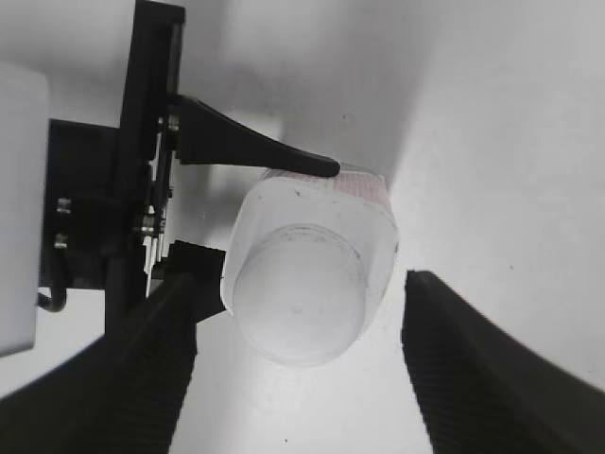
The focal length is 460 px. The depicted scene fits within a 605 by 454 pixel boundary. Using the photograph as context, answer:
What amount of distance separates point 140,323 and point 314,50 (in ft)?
0.586

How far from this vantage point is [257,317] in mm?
134

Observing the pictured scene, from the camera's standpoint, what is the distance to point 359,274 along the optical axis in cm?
13.5

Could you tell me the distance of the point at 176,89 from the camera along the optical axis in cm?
18.7

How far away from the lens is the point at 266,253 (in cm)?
13.3

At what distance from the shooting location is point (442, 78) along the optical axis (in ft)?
0.752

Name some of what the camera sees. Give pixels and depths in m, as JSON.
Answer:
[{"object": "cap", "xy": [298, 305], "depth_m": 0.132}]

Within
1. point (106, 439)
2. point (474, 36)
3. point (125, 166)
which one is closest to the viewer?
point (106, 439)

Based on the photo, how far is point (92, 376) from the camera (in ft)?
0.245

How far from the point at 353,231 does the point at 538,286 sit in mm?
153

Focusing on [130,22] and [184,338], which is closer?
[184,338]

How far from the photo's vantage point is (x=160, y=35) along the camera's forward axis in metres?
0.176

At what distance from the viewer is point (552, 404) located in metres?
0.066

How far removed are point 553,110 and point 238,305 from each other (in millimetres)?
183

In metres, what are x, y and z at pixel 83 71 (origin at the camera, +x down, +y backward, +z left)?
(-0.074, -0.251, 0.119)

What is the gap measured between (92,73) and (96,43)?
16 millimetres

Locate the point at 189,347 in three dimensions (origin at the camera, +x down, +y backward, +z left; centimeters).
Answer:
(3.4, -11.4, 2.8)

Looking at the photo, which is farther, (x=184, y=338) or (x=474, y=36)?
(x=474, y=36)
